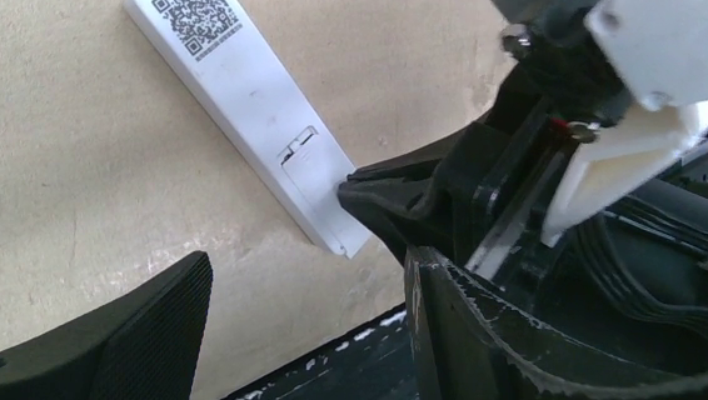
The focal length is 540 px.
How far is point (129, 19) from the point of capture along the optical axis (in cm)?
21.1

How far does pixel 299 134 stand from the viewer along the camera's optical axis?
0.241 m

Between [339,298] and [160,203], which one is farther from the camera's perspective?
[339,298]

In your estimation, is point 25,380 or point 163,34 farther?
point 163,34

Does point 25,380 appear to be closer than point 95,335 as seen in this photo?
Yes

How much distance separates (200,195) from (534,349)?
18.5cm

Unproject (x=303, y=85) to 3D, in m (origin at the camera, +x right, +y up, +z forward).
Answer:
(-0.025, 0.056, 0.261)

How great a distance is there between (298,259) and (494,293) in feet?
0.537

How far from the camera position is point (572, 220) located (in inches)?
4.81

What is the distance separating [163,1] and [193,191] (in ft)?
0.268

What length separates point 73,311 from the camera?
21.6 cm

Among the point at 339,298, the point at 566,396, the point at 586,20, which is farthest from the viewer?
the point at 339,298

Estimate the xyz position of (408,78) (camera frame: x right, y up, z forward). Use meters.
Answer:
(0.030, 0.068, 0.297)

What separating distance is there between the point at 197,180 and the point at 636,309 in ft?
0.580

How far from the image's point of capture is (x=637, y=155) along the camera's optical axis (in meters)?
0.107

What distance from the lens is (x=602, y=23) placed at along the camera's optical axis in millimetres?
83

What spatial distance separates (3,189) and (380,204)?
0.461ft

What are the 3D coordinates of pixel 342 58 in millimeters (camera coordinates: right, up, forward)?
(-6, 73, 271)

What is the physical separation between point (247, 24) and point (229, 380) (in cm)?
16.6

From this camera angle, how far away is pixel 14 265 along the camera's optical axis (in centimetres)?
20.2

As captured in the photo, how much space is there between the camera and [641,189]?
143mm

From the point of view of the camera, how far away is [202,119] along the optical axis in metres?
0.235

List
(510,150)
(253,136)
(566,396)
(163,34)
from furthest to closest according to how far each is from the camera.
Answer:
1. (253,136)
2. (163,34)
3. (510,150)
4. (566,396)
